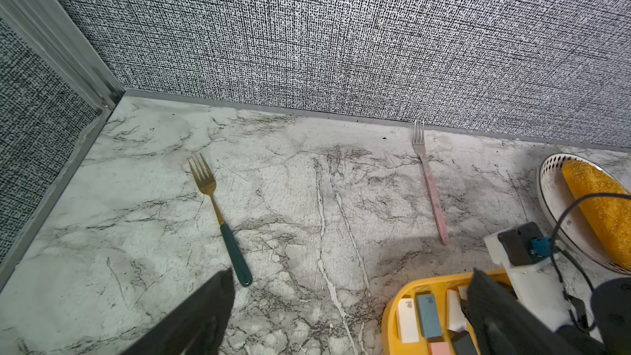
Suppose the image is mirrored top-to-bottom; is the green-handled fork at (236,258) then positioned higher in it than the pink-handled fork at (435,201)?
yes
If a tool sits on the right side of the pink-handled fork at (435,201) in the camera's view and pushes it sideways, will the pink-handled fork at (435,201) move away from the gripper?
no
